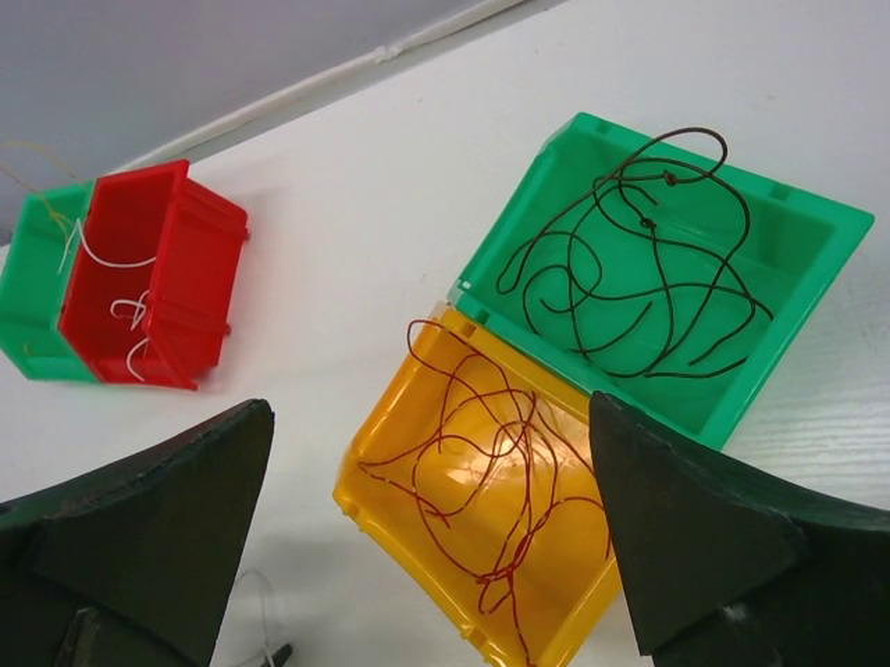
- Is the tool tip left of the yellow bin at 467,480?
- Yep.
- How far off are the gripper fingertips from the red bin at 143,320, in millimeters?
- 341 millimeters.
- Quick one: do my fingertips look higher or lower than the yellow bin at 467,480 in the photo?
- Higher.
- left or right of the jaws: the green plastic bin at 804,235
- Right.
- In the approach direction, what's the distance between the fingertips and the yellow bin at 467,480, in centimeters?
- 6.8 centimeters.
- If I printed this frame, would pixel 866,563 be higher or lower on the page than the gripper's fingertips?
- Lower.
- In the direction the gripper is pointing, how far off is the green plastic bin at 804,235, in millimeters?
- 105 millimeters.
